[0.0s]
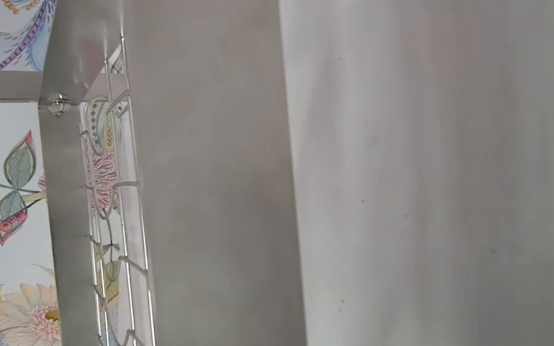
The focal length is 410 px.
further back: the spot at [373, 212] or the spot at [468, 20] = spot at [373, 212]
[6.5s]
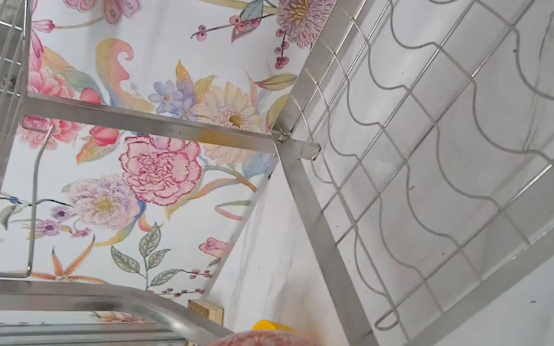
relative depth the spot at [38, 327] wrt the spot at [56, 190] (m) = 0.185
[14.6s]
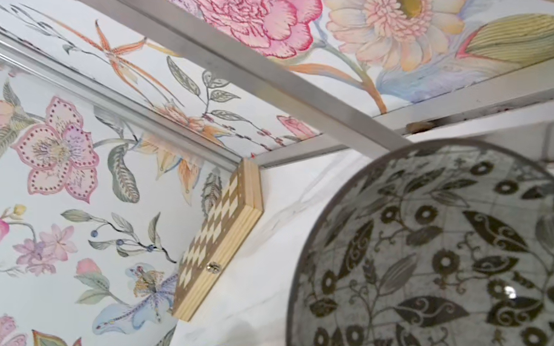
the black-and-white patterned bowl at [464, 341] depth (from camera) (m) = 0.172
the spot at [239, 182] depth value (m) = 0.613
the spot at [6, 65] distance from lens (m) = 0.677
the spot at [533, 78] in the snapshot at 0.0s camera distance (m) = 0.083
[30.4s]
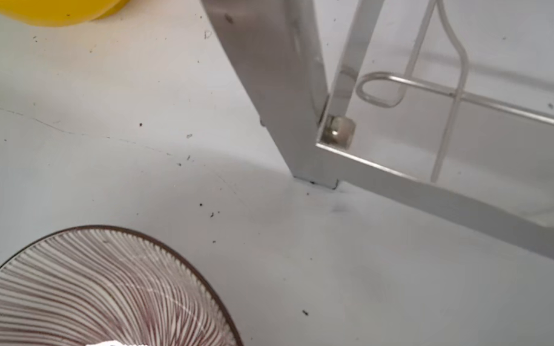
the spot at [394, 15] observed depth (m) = 0.191
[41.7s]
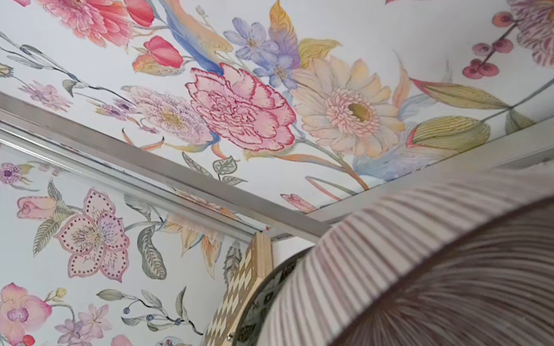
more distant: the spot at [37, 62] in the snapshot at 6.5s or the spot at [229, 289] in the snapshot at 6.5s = spot at [229, 289] in the snapshot at 6.5s
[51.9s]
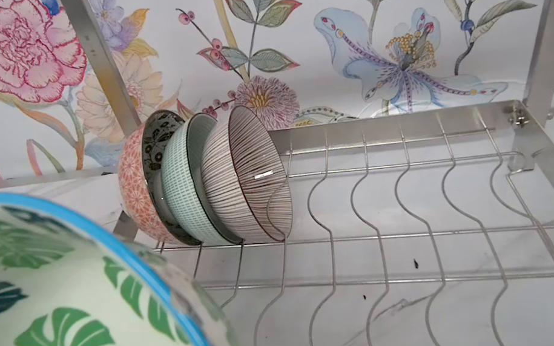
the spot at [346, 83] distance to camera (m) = 0.523
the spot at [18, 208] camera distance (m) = 0.083
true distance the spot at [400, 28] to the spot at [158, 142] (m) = 0.313
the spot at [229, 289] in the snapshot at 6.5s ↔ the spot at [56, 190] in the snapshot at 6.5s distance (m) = 0.325
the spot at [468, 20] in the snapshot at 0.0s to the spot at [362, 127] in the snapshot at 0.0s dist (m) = 0.038
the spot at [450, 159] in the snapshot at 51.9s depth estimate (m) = 0.383
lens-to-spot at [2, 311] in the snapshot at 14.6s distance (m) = 0.652
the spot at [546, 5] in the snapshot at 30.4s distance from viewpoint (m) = 0.177
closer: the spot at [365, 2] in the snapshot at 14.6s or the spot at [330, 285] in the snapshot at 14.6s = spot at [330, 285] in the snapshot at 14.6s
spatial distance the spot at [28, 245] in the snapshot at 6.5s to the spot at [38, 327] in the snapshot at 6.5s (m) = 0.234
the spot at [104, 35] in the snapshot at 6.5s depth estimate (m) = 0.489
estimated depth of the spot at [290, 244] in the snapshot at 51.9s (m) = 0.339
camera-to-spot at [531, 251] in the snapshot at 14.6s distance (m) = 0.160
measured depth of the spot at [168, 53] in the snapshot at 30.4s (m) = 0.213
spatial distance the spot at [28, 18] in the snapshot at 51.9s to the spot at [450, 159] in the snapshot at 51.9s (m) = 0.503
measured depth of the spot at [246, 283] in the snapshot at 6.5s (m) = 0.662
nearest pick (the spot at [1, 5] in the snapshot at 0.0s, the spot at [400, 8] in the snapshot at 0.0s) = spot at [400, 8] in the snapshot at 0.0s
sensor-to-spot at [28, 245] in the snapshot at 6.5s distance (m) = 0.664
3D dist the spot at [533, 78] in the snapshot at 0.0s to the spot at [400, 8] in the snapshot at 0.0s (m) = 0.037
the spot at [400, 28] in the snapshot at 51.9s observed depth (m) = 0.482
